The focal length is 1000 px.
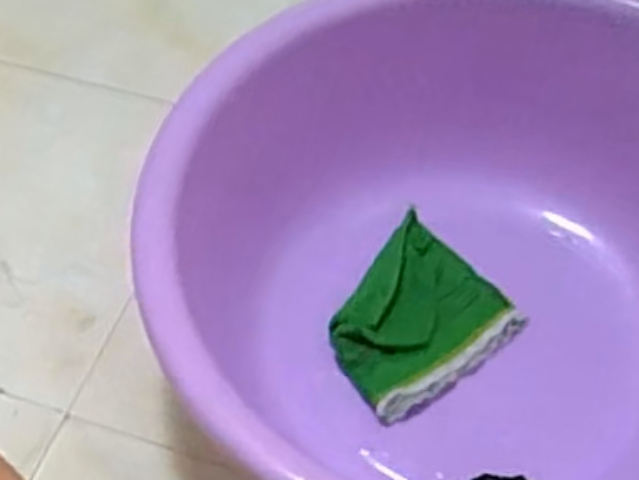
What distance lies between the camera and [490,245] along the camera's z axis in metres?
0.76

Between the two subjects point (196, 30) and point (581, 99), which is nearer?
point (581, 99)

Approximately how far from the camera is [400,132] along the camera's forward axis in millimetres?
742

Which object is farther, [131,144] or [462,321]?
[131,144]

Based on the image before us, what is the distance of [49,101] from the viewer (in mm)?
863

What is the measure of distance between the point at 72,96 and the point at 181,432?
0.34 meters

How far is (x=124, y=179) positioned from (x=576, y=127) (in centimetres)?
34.6

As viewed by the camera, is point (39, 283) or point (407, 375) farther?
point (39, 283)

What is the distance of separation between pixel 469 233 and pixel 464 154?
6.0cm

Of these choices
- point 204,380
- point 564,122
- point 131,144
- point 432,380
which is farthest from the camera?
point 131,144

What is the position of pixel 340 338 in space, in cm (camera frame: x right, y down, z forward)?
(1.4, 6.8, 68.6)

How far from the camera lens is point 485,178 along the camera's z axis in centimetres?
75.3

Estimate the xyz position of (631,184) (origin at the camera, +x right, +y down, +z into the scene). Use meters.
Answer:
(0.220, -0.038, 0.722)

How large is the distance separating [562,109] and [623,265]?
4.78 inches

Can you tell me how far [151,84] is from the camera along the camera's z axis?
0.86 m

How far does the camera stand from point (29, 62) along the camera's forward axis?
2.900 ft

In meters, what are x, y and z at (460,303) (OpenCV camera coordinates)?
(0.099, 0.045, 0.710)

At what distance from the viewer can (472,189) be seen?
2.481 feet

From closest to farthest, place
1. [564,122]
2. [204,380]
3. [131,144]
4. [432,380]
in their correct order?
[204,380] < [432,380] < [564,122] < [131,144]

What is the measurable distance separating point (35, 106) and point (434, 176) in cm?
35.2

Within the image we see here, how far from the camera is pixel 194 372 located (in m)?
0.51

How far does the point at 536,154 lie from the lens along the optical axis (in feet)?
2.43

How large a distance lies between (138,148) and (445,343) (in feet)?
1.00
